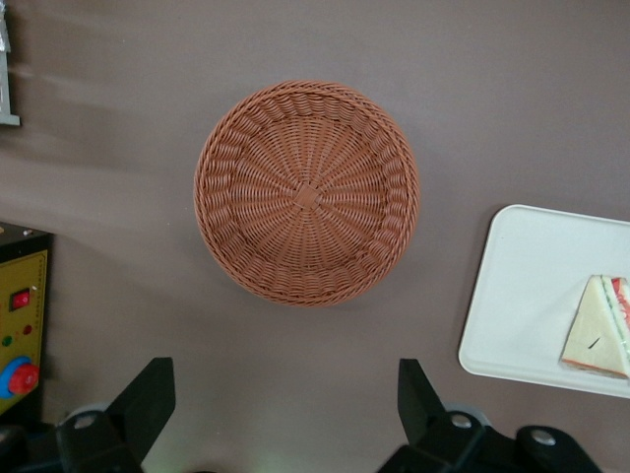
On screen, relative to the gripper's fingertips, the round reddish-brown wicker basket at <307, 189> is higher.
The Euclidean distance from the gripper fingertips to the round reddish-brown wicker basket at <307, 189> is 38.8 cm.
